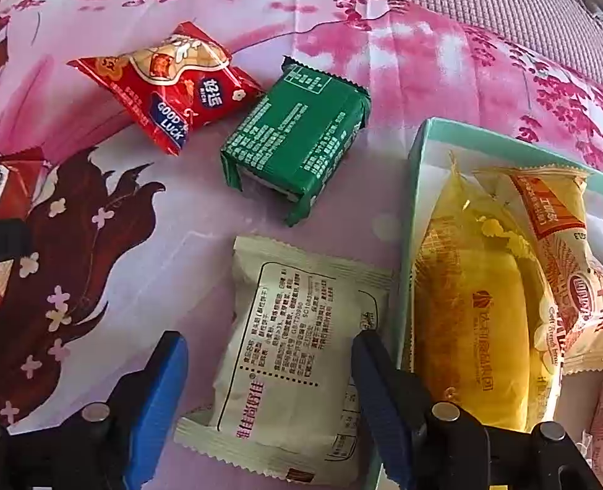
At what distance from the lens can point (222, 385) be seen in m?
0.116

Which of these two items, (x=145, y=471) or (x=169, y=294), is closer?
(x=145, y=471)

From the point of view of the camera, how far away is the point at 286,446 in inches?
4.34

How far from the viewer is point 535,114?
20.1 cm

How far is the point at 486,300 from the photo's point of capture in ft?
0.341

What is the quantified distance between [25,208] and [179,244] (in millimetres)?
85

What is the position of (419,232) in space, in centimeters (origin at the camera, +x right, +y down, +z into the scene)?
(4.2, -0.4, 13.1)

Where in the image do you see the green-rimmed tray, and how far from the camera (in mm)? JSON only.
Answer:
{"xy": [417, 174], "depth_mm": 140}

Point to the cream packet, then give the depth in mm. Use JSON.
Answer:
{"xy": [300, 354], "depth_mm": 121}

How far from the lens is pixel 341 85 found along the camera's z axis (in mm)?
169

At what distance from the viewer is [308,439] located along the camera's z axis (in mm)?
111

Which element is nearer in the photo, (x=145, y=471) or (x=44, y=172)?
(x=145, y=471)

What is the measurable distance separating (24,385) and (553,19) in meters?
0.483

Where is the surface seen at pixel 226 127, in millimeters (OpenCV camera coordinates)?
(-36, -58, 178)

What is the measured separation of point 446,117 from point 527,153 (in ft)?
0.172

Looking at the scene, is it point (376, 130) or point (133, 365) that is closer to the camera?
point (133, 365)

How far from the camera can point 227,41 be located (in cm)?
20.4

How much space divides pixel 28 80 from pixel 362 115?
8.14 inches

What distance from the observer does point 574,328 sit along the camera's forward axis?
0.351 ft
